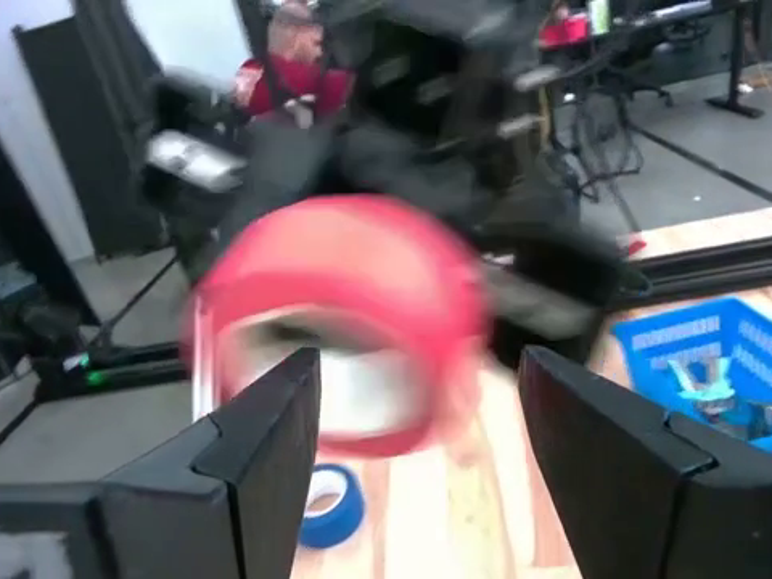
In top-left-origin pixel coordinates, is the y of the red tape roll near (346, 264) minus the y of the blue tape roll near (332, 521) negative or positive?
A: positive
B: negative
-> B
If a depth cutoff kept only the closer of the blue tape roll near (332, 521) and the red tape roll near (346, 264), would the blue tape roll near (332, 521) be kept?
A: no
B: yes
-> A
